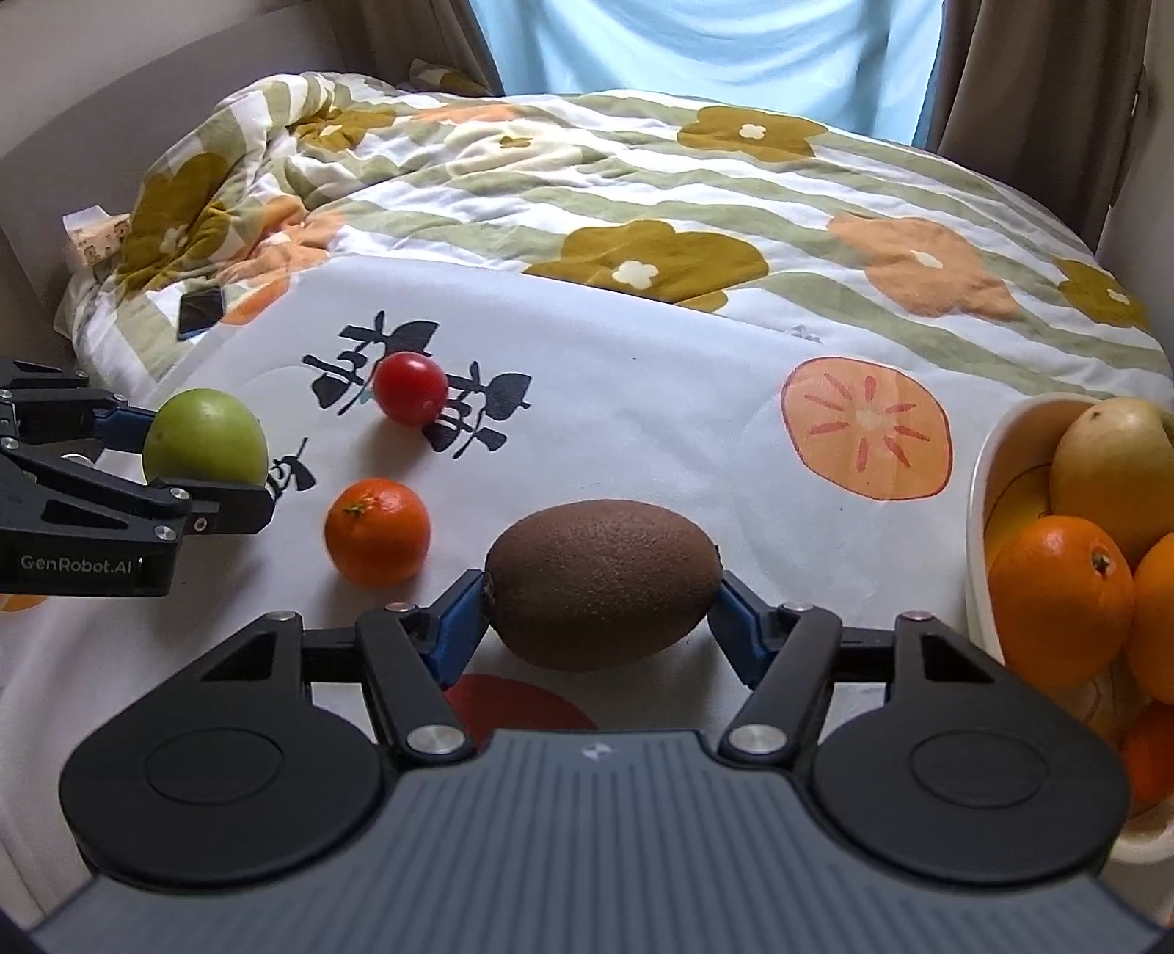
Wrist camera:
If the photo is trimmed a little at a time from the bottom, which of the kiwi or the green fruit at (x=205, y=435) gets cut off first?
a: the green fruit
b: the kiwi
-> b: the kiwi
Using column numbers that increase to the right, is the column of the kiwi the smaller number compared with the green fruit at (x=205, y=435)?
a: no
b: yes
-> a: no
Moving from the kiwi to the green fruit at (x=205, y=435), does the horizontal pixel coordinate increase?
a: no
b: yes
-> a: no
